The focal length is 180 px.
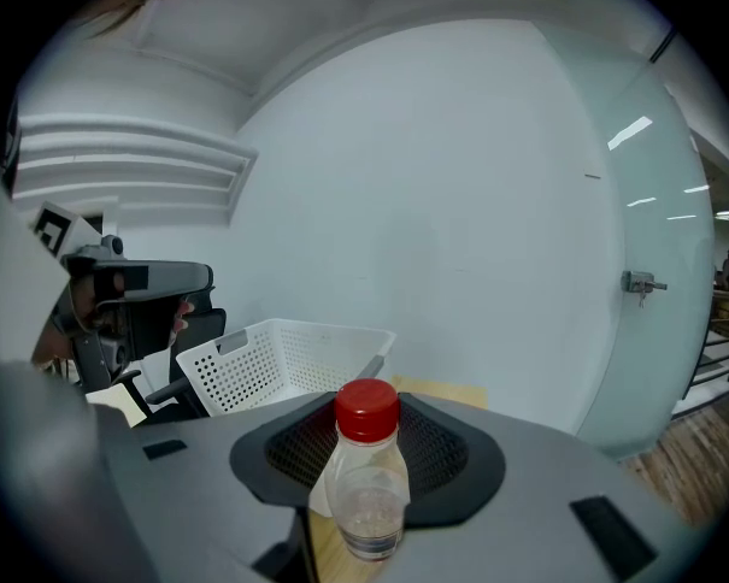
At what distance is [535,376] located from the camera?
56.1 centimetres

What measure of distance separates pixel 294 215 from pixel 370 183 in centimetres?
48.4

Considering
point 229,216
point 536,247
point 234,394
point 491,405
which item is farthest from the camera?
point 229,216

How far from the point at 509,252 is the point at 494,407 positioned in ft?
2.35

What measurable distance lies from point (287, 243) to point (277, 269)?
18.5 centimetres

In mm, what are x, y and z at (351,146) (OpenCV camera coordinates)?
(-70, -711, 763)

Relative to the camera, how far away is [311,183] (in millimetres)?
897

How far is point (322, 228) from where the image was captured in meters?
0.91

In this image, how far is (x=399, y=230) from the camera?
29.30 inches

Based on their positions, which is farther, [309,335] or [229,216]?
[229,216]

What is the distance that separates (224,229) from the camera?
130.9 cm

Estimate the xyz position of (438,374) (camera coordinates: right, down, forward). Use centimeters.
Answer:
(34.3, 38.6, 76.7)

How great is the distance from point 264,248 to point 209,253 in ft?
1.90

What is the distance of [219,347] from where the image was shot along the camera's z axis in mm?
333

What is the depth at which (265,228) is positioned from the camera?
111.1 cm

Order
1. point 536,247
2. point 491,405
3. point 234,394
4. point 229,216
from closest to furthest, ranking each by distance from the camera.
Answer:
point 234,394
point 536,247
point 491,405
point 229,216

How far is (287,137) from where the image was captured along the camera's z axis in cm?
92.4

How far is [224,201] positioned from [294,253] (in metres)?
1.00

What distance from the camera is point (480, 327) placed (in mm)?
656

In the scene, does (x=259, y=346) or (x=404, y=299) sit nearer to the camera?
(x=259, y=346)

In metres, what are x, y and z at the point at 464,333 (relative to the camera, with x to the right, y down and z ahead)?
(0.418, 0.172, 0.689)

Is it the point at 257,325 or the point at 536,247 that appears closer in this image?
the point at 257,325

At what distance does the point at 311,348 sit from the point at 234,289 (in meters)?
1.45
